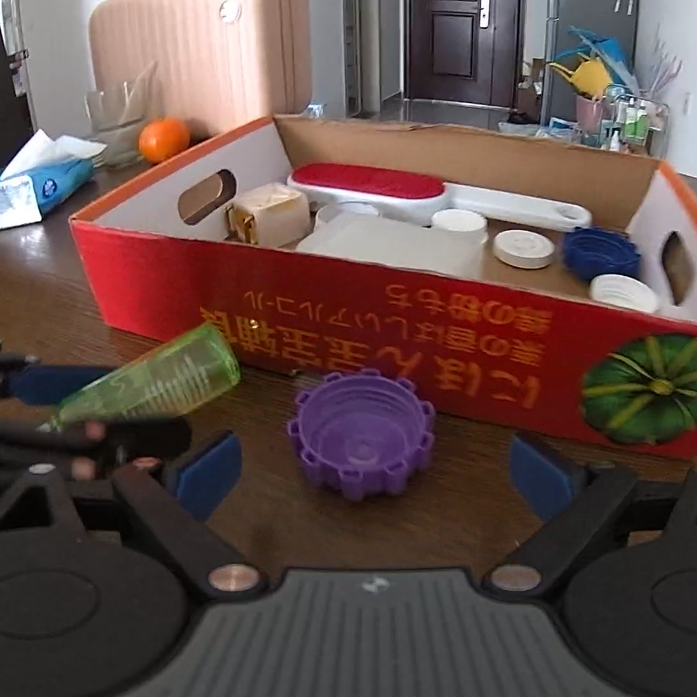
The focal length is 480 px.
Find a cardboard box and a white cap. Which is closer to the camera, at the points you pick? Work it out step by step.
Cardboard box: pixel (517, 349), depth ≈ 16.8 cm
White cap: pixel (524, 250), depth ≈ 30.4 cm
Compare the depths: 16.8 < 30.4
Closer to the camera: cardboard box
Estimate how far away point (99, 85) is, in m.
0.545
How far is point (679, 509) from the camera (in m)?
0.068
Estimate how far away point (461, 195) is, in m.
0.345
